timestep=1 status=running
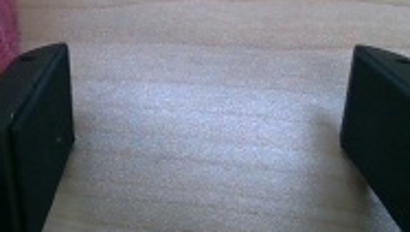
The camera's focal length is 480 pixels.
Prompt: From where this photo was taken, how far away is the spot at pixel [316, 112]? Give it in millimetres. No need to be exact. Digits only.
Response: 114

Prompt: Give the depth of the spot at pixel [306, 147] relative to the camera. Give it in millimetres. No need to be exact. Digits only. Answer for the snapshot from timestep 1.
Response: 110

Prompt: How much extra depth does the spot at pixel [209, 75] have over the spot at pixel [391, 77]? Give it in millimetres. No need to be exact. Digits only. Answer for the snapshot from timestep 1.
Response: 34

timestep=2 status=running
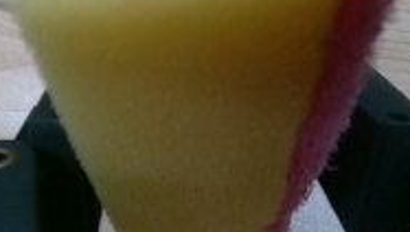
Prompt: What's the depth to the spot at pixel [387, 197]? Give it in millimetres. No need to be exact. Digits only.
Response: 80

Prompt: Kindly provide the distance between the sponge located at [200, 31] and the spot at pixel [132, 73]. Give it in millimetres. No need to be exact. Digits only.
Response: 8

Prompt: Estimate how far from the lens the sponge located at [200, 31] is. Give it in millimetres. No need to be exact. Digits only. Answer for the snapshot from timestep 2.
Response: 37

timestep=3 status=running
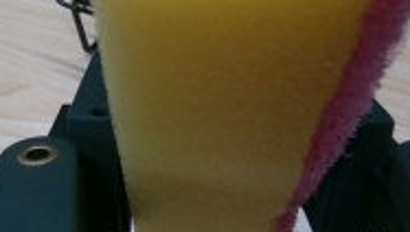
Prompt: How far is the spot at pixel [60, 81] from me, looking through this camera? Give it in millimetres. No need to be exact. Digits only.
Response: 279

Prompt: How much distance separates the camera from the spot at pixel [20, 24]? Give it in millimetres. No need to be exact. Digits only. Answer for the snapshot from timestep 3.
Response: 316

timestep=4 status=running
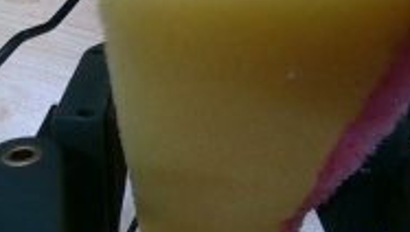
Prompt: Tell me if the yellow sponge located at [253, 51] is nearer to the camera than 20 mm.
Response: No.

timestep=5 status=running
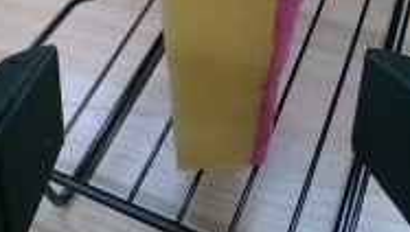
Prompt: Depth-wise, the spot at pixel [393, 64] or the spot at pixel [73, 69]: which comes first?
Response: spot at pixel [393, 64]

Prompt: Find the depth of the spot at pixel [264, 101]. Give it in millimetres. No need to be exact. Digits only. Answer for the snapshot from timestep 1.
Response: 114

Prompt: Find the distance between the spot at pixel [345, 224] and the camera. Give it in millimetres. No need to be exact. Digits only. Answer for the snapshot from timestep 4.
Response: 86

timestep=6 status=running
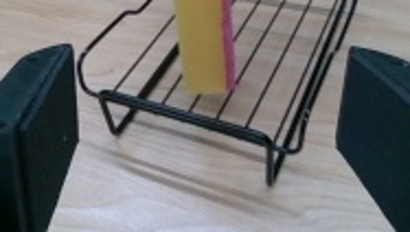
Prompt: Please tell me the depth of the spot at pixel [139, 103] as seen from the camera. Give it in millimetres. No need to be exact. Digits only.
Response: 277

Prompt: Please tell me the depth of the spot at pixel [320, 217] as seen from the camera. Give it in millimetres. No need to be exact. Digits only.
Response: 268

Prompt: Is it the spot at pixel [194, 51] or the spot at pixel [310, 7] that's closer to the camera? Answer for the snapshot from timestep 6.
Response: spot at pixel [194, 51]

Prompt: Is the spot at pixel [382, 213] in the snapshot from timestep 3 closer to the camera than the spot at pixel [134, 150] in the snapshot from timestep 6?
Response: Yes.

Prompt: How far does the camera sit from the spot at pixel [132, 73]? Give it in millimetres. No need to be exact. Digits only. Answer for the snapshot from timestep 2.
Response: 41

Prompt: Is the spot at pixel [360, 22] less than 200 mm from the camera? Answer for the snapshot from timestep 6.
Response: No.

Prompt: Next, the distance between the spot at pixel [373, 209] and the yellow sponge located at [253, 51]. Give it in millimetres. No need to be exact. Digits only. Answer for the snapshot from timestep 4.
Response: 55

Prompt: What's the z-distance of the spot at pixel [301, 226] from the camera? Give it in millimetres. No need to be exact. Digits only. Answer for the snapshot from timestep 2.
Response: 135

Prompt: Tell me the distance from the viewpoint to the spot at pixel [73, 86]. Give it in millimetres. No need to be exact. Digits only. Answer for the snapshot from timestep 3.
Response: 276

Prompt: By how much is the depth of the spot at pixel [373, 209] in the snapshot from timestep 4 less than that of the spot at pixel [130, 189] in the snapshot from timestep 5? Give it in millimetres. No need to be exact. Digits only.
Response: 121

